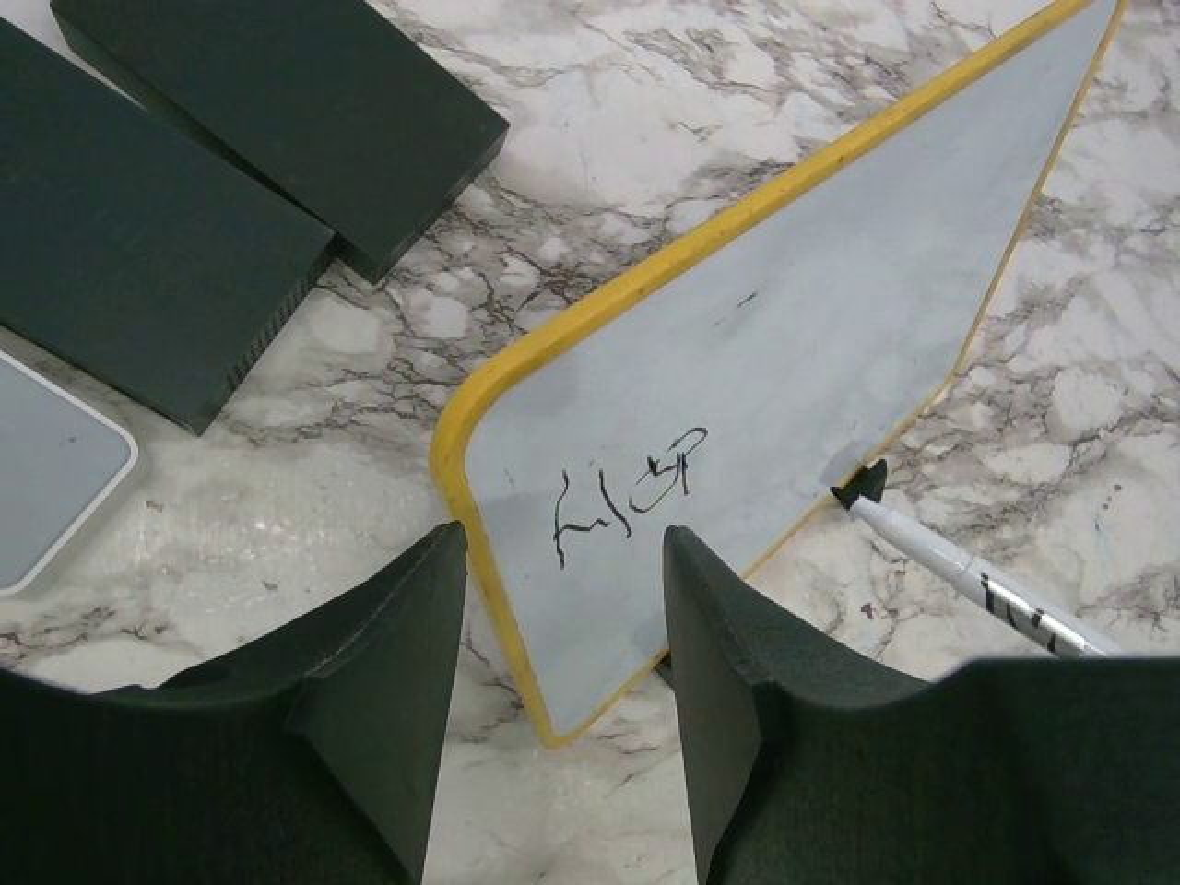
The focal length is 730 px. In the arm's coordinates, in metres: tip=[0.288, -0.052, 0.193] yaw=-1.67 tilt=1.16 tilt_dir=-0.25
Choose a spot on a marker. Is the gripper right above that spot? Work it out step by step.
Marker: at (972, 576)
Spot straight below the gripper: (520, 560)
Offset right in the picture ~ 0.096 m
Offset up in the picture ~ -0.005 m
Picture right, in the arm's axes = (cos(yaw), sin(yaw)) = (cos(-1.67), sin(-1.67)) = (-0.099, -0.995)
Picture up, in the arm's axes = (-sin(yaw), cos(yaw)) = (0.995, -0.099)
Move = offset right * picture right + offset up * picture up = 0.096 * (-0.099, -0.995) + (-0.005) * (0.995, -0.099) = (-0.014, -0.095) m
Goal = tip + move = (0.288, -0.052) + (-0.014, -0.095) = (0.274, -0.147) m
Length of the move = sqrt((-0.014)**2 + (-0.095)**2) = 0.096 m
Lined up (within 0.02 m)? 0.096 >= 0.02, so no
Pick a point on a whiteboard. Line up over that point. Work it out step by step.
Whiteboard: at (710, 413)
Spot straight below the gripper: (520, 560)
Offset right in the picture ~ 0.056 m
Offset up in the picture ~ 0.046 m
Picture right, in the arm's axes = (cos(yaw), sin(yaw)) = (cos(-1.67), sin(-1.67)) = (-0.099, -0.995)
Picture up, in the arm's axes = (-sin(yaw), cos(yaw)) = (0.995, -0.099)
Move = offset right * picture right + offset up * picture up = 0.056 * (-0.099, -0.995) + 0.046 * (0.995, -0.099) = (0.040, -0.060) m
Goal = tip + move = (0.288, -0.052) + (0.040, -0.060) = (0.328, -0.112) m
Length of the move = sqrt(0.040**2 + (-0.060)**2) = 0.072 m
Lined up already (within 0.02 m)? 0.072 >= 0.02, so no
